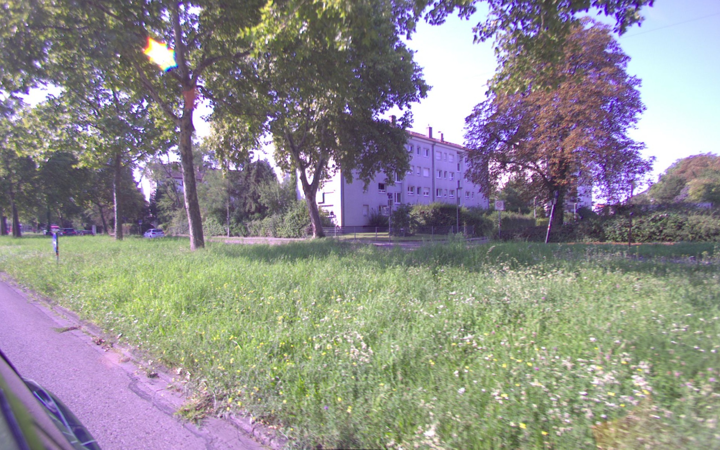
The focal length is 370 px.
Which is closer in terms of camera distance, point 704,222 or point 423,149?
point 704,222

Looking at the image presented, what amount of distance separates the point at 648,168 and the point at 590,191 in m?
4.19

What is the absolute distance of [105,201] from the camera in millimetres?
74654

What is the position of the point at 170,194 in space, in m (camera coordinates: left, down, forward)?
(32.49, -5.11, 66.05)

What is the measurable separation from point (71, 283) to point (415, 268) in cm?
724

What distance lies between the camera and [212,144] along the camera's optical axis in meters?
30.8

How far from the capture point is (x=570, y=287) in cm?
516

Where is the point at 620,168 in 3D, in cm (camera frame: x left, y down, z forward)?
(-1782, -359, 2504)

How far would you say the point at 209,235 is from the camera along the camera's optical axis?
52387 mm

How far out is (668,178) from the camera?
53125 mm

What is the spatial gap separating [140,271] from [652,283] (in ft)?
28.6

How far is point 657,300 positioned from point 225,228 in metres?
49.1

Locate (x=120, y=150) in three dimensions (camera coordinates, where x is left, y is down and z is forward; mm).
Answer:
(12147, -3712, 19450)

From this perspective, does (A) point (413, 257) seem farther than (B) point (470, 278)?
Yes

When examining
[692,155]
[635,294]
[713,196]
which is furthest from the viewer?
[692,155]

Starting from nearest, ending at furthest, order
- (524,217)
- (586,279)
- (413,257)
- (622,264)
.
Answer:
1. (586,279)
2. (622,264)
3. (413,257)
4. (524,217)

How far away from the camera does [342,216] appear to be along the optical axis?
4190 cm

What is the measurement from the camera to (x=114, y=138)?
19.8 meters

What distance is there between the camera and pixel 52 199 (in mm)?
41549

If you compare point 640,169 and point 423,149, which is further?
point 423,149

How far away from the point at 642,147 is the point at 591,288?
24670 mm

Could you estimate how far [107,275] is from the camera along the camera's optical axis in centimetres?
802

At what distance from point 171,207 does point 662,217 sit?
6531cm
